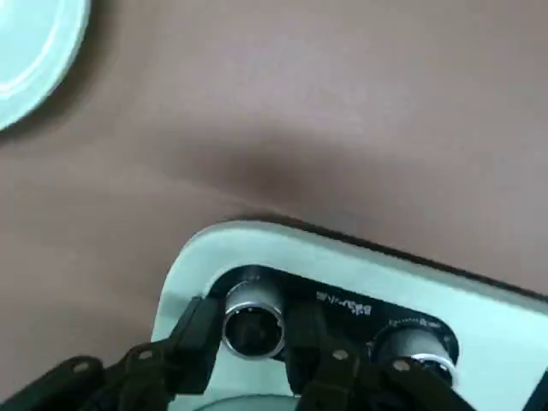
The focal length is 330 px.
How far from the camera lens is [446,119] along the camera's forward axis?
0.20m

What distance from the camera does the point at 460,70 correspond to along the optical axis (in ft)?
0.62

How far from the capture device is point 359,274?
0.16 m

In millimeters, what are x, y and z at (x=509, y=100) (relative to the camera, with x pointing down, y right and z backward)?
(-64, 137, -193)

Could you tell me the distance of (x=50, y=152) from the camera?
21.0 cm

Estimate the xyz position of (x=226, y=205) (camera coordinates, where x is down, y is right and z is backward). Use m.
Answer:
(-0.003, -0.032, -0.214)

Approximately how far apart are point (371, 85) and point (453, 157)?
6.7 centimetres

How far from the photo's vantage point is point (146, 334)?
0.776 feet

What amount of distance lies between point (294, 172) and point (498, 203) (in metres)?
0.13

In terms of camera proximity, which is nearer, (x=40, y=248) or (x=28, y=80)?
(x=28, y=80)

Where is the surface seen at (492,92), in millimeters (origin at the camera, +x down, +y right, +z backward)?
(-69, 127, -192)

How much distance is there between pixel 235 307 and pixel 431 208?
0.455 ft

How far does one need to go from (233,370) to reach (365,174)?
0.452 ft

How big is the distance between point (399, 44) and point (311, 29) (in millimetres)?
51

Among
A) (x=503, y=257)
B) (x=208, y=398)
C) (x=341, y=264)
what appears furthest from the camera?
(x=503, y=257)

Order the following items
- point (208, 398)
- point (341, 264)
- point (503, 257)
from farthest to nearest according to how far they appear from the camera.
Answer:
point (503, 257) → point (208, 398) → point (341, 264)

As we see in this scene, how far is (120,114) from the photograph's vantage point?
8.00 inches

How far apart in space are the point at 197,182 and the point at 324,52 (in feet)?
0.36

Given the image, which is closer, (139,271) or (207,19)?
(207,19)

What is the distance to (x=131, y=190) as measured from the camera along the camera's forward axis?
214 mm

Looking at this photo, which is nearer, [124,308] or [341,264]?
[341,264]

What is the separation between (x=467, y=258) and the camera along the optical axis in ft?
0.71

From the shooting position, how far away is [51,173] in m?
0.21
